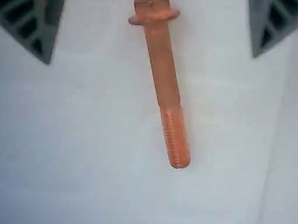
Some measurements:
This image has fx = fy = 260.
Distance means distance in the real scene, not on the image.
**Question:** Length of the straight line joining the spot at pixel (286, 112) and the spot at pixel (228, 48)?
**Answer:** 7.7 centimeters

**Question:** Estimate depth: the spot at pixel (119, 97).
**Answer:** 22.8 centimeters

**Question:** Please compute the straight-line distance between the spot at pixel (200, 102) and the spot at pixel (119, 97).
**Answer:** 7.0 centimeters

**Question:** Estimate, in the real 3D scene, the distance from the spot at pixel (50, 132) to the spot at pixel (132, 136).
**Answer:** 6.9 centimeters

**Question:** quick q: the spot at pixel (286, 112) under 50 centimeters from the cam? Return a boolean.
**Answer:** true

**Question:** Depth estimate for the spot at pixel (132, 136), please.
**Answer:** 22.7 centimeters

**Question:** What's the depth to the spot at pixel (50, 132)?
**Answer:** 22.6 centimeters

